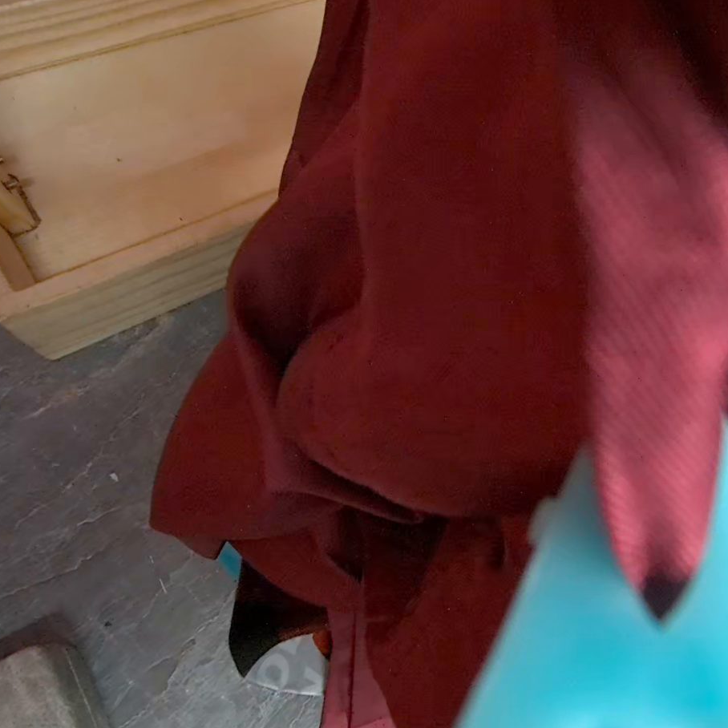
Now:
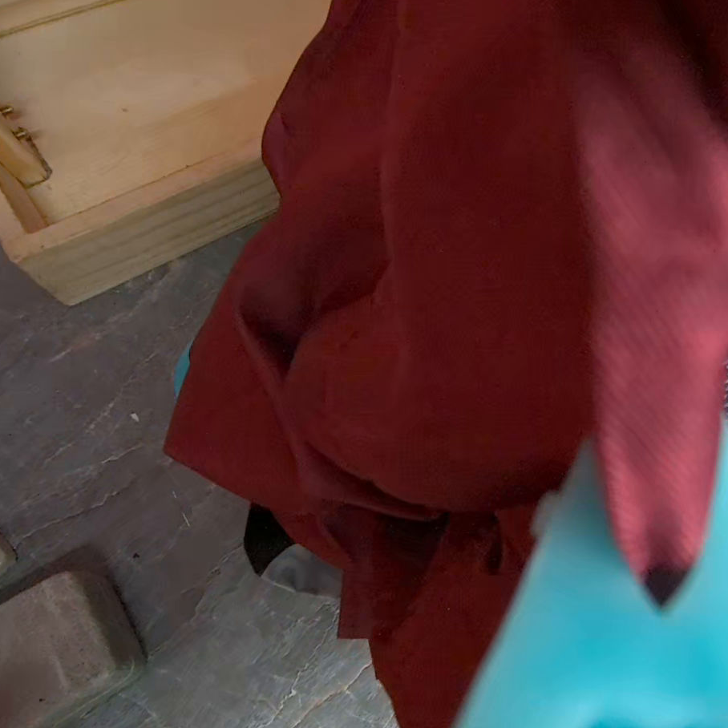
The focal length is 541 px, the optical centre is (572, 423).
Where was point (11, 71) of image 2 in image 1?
[2, 117]
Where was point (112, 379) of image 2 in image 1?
[92, 437]
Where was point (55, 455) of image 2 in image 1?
[28, 516]
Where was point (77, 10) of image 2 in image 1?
[75, 58]
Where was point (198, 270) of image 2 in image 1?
[187, 326]
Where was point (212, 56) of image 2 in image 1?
[211, 108]
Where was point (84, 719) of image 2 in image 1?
out of view
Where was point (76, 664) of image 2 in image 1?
out of view
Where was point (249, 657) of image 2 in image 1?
out of view
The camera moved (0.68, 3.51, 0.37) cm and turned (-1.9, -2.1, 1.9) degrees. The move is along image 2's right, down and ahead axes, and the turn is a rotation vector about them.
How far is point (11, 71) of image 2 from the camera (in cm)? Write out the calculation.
Match in image 1: (2, 117)
Lens distortion: small, but non-square pixels can throw off triangulation
Depth by eye ≈ 41.0 cm
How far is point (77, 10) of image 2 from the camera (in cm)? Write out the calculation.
Match in image 1: (75, 58)
Lens distortion: small, but non-square pixels can throw off triangulation
Depth by eye ≈ 43.3 cm
